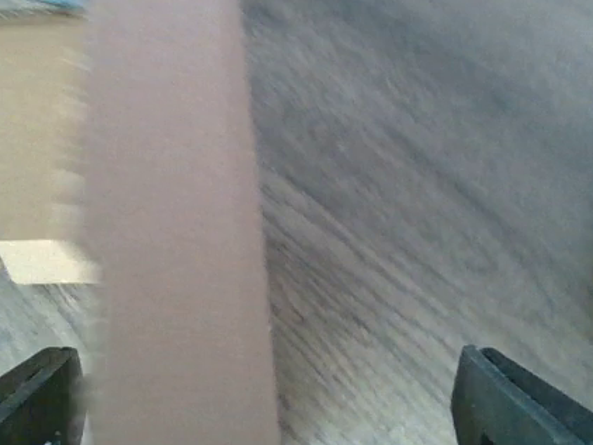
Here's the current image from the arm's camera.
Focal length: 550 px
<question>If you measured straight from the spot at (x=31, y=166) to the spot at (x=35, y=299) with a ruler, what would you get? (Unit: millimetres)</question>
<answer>approximately 143 millimetres</answer>
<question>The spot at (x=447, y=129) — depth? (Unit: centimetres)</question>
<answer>approximately 34.4 centimetres</answer>
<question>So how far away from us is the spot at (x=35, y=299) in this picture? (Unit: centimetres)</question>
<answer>approximately 33.5 centimetres</answer>
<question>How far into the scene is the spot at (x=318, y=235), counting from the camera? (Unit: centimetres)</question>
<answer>approximately 33.0 centimetres</answer>
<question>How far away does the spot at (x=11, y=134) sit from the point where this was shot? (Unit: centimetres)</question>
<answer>approximately 19.6 centimetres</answer>
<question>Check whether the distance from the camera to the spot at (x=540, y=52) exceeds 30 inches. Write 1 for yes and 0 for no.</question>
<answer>0</answer>
